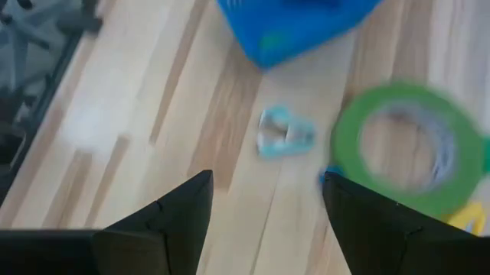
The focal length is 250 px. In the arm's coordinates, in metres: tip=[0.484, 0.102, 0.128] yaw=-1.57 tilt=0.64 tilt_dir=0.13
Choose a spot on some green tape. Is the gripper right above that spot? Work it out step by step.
Green tape: at (438, 202)
Where the gripper would land: (271, 197)
Offset right in the image: about 0.136 m
Offset up in the image: about -0.005 m
Image right, in the arm's axes = (cos(yaw), sin(yaw)) = (cos(-1.57), sin(-1.57)) = (0.001, -1.000)
Image up, in the arm's axes = (-sin(yaw), cos(yaw)) = (1.000, 0.001)
Move = offset right * image right + offset up * image up = 0.136 * (0.001, -1.000) + (-0.005) * (1.000, 0.001) = (-0.005, -0.136) m
Goal = tip + move = (0.484, 0.102) + (-0.005, -0.136) = (0.479, -0.034) m
Length of the move = sqrt((-0.005)^2 + (-0.136)^2) = 0.136 m
Lined up (within 0.02 m)? 0.136 >= 0.02, so no
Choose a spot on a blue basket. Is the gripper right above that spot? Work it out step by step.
Blue basket: at (279, 27)
Where the gripper would land: (271, 197)
Offset right in the image: about 0.014 m
Offset up in the image: about 0.188 m
Image right, in the arm's axes = (cos(yaw), sin(yaw)) = (cos(-1.57), sin(-1.57)) = (0.001, -1.000)
Image up, in the arm's axes = (-sin(yaw), cos(yaw)) = (1.000, 0.001)
Move = offset right * image right + offset up * image up = 0.014 * (0.001, -1.000) + 0.188 * (1.000, 0.001) = (0.188, -0.014) m
Goal = tip + move = (0.484, 0.102) + (0.188, -0.014) = (0.672, 0.088) m
Length of the move = sqrt(0.188^2 + (-0.014)^2) = 0.189 m
Lined up (within 0.02 m)? 0.189 >= 0.02, so no
